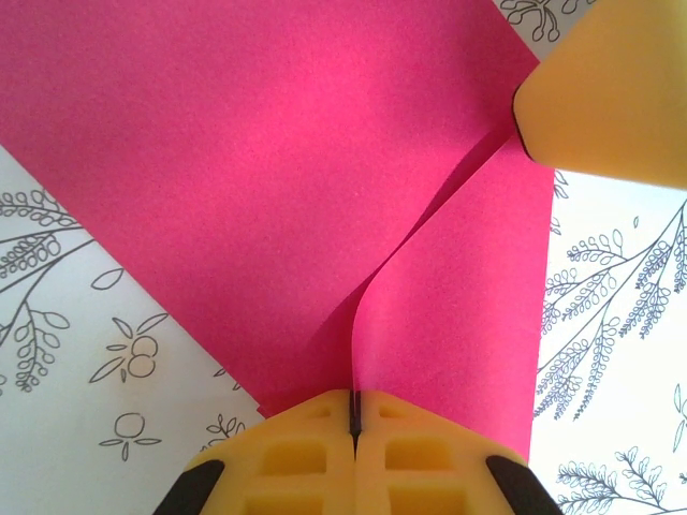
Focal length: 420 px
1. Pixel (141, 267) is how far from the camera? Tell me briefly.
3.3 inches, roughly.
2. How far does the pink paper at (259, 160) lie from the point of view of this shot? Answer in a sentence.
It's roughly 3.4 inches from the lens.
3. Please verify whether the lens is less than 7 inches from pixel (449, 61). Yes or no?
Yes.
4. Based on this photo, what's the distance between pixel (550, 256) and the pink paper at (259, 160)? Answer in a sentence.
I get 2.9 inches.
